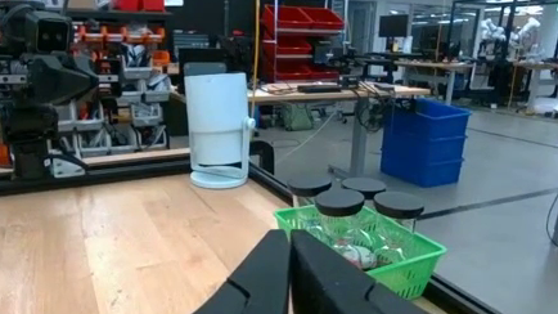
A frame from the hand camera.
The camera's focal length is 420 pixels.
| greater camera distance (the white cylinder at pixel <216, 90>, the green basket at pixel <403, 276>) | The white cylinder |
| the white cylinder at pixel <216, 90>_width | 9.8 cm |
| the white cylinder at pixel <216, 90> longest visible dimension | 14.6 cm |
